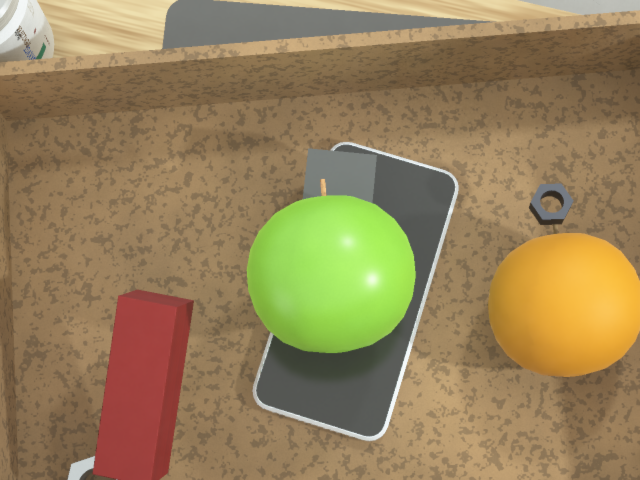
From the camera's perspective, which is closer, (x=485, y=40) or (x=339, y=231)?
(x=339, y=231)

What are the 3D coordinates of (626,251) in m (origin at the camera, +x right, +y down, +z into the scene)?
(0.169, 0.006, 0.742)

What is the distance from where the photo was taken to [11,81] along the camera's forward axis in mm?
700

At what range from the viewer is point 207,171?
75.3cm

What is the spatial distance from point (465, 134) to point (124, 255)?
0.664 feet

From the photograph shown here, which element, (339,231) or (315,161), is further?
(315,161)

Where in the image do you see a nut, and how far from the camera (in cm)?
(553, 192), 70.1 cm

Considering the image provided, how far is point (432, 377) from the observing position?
72.7 centimetres

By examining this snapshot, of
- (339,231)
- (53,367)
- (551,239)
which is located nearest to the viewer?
(339,231)

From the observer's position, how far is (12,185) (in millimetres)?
752

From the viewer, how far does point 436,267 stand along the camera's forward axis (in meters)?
0.740

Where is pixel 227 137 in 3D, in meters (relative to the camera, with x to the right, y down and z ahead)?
(-0.052, -0.058, 0.758)

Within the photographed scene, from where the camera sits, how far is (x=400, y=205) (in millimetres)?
740

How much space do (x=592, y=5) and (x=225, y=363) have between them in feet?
3.738

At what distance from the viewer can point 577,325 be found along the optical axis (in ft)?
2.154

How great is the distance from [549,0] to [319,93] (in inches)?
40.95

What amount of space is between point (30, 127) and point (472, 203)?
253mm

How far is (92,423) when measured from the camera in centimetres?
72.2
